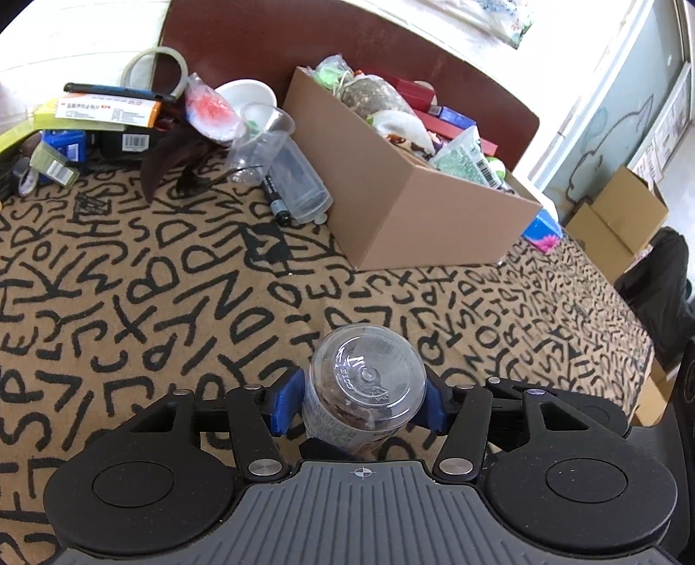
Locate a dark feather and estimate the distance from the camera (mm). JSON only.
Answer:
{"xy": [174, 157], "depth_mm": 290}

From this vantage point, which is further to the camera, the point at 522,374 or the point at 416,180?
the point at 522,374

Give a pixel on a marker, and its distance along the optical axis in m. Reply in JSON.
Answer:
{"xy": [274, 200], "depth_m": 0.318}

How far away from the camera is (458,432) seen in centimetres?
7.5

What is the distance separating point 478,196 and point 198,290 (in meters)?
0.268

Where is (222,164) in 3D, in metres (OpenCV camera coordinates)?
(-0.162, -0.154, 0.338)

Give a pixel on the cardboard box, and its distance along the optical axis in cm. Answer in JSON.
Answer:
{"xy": [417, 213], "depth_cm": 28.1}

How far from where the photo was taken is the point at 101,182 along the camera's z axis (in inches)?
9.69

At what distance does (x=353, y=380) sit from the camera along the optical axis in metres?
0.117

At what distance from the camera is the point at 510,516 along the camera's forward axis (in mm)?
43

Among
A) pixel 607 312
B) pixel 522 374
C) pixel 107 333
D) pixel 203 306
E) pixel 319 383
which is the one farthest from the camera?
pixel 607 312

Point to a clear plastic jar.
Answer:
(365,391)

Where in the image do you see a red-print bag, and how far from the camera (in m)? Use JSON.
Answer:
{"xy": [213, 115], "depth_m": 0.296}

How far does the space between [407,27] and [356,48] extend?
4.67 inches

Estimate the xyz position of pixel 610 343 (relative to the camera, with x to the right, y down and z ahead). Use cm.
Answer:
(45.6, 8.8, 45.5)

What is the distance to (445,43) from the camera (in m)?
0.468

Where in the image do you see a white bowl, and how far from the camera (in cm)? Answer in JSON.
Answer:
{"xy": [248, 94], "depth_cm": 37.0}

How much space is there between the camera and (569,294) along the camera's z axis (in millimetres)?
512

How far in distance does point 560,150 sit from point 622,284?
5.639ft

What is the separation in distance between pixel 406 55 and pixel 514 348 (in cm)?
48.6

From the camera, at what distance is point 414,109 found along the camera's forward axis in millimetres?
367

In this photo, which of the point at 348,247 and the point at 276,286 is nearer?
the point at 276,286

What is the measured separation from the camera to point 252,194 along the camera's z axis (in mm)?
330
